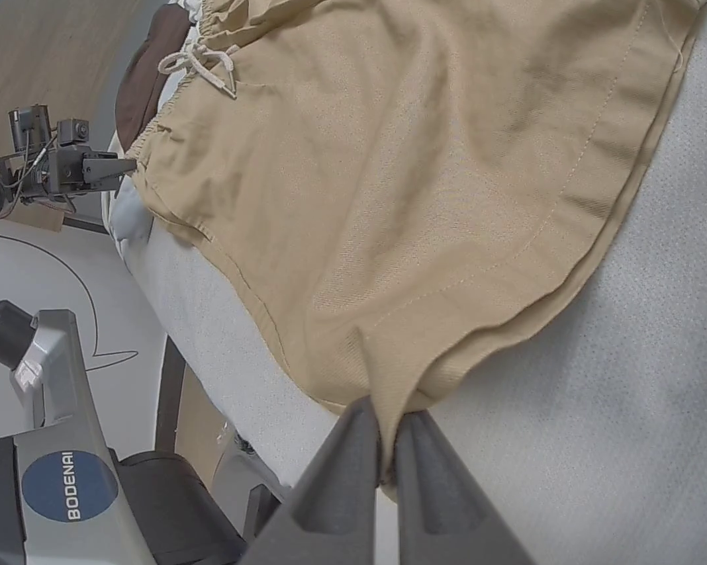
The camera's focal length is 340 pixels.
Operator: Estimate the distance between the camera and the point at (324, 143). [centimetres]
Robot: About 19.8 cm
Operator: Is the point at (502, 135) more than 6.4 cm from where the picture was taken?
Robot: Yes
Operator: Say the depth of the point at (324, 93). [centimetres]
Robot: About 20.1 cm
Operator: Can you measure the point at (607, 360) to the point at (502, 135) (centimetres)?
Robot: About 9.6 cm
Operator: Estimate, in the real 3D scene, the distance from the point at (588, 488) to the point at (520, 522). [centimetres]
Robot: About 3.2 cm
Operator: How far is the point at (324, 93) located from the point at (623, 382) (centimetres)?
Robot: About 22.0 cm
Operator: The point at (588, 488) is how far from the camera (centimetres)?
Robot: About 10.1 cm
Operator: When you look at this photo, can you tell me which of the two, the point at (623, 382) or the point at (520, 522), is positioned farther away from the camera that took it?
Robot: The point at (520, 522)
